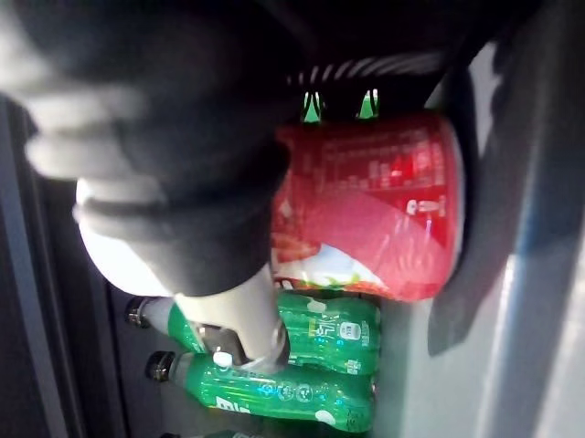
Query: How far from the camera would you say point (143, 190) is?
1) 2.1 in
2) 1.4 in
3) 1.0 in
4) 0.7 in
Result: 1)
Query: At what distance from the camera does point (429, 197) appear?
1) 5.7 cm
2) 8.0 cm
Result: 2)
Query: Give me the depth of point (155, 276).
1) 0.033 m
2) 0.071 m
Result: 2)
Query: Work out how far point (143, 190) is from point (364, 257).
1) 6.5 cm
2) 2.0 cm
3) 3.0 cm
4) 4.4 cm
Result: 1)
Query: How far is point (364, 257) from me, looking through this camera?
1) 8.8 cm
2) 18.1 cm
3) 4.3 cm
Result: 1)
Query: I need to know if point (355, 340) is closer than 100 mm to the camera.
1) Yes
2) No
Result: 2)
